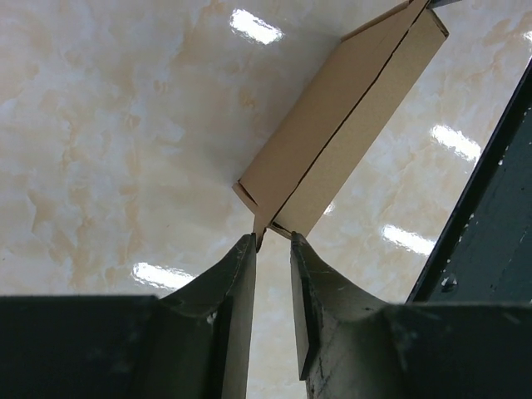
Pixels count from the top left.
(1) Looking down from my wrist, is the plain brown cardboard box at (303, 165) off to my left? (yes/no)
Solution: no
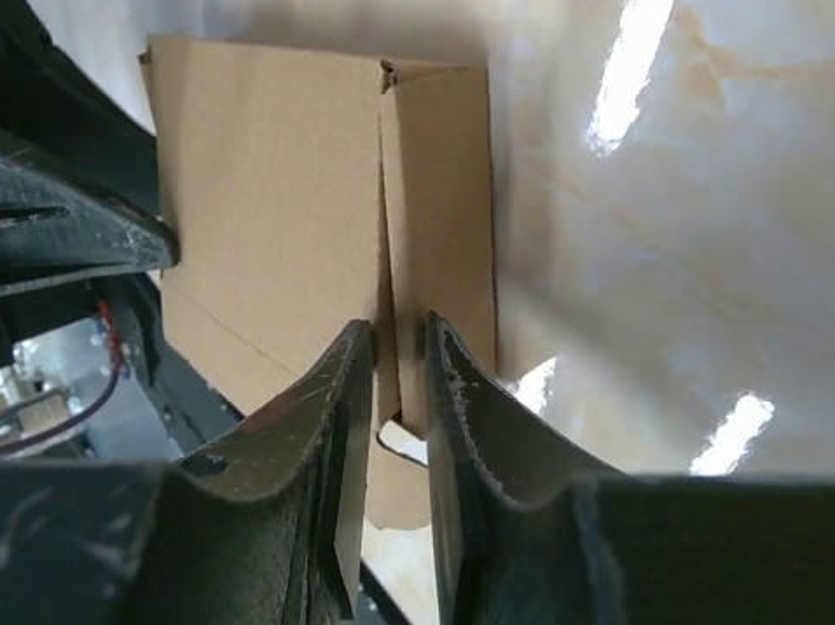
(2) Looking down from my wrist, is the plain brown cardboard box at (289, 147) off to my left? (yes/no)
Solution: yes
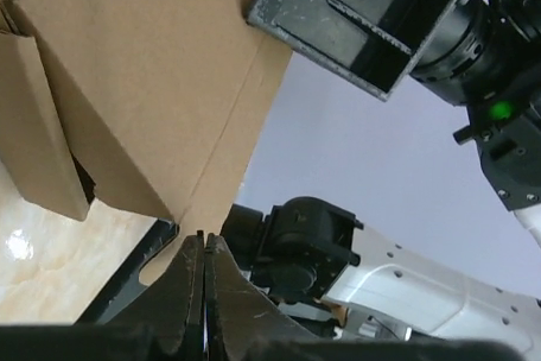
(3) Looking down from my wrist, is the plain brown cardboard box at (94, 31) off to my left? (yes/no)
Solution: yes
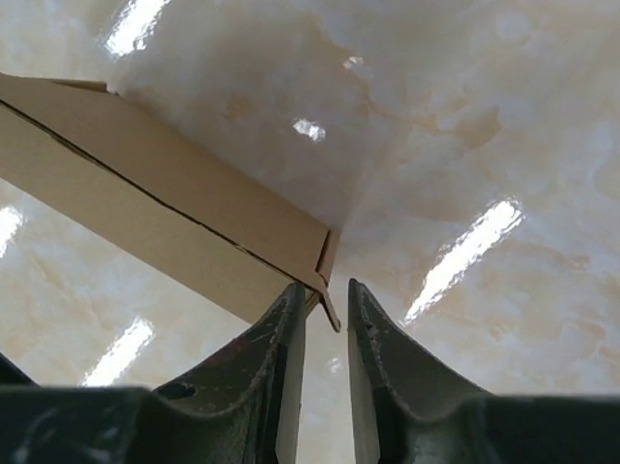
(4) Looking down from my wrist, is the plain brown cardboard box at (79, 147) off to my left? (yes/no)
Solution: yes
